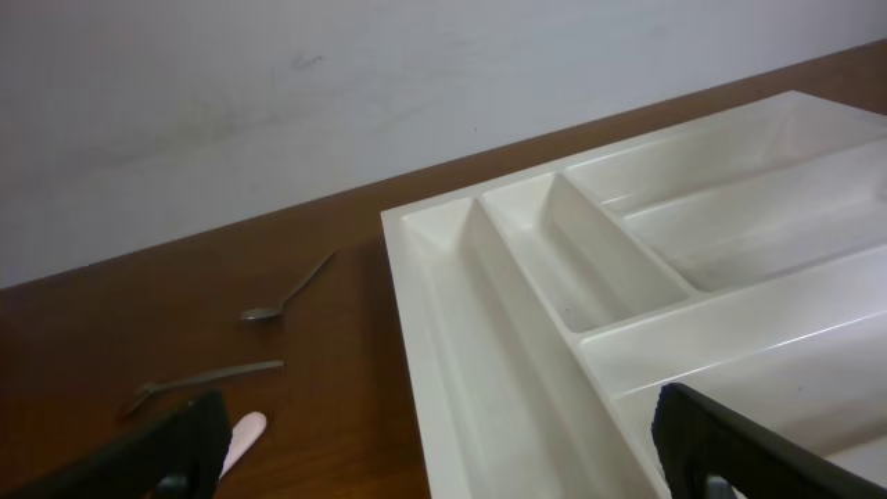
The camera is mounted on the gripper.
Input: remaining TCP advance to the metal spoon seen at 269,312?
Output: That'd be 28 cm.
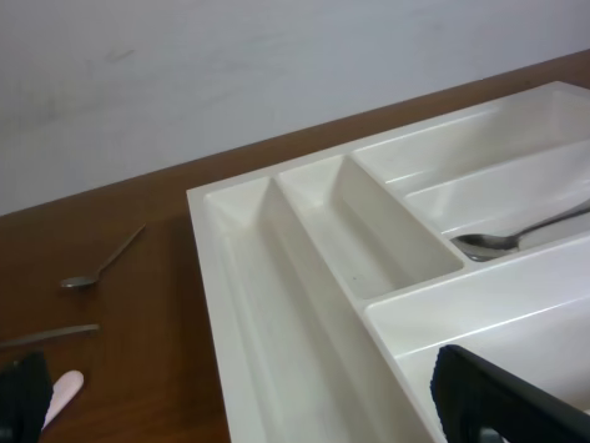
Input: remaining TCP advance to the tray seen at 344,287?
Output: That'd be 15 cm.
